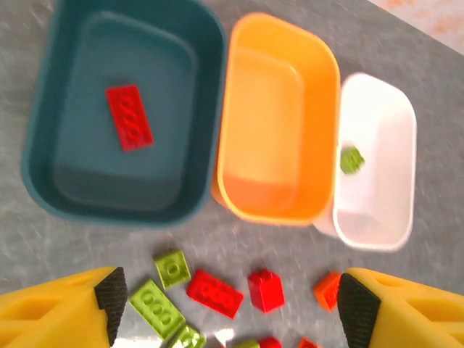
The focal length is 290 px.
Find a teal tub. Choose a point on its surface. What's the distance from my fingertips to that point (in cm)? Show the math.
Where the fingertips would meet: pixel (232, 280), depth ≈ 9.4 cm
Teal tub: pixel (43, 182), depth ≈ 26.2 cm
Ahead = object depth - fingertip depth = 26.2 - 9.4 = 16.8 cm
Right of the fingertips ≈ -17.2 cm
Down from the fingertips ≈ -2.8 cm
Distance = √(ahead² + right² + down²) = √(16.8² + (-17.2)² + (-2.8)²) = 24.2 cm
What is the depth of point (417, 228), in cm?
54.1
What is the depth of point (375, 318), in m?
0.07
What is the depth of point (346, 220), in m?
0.46
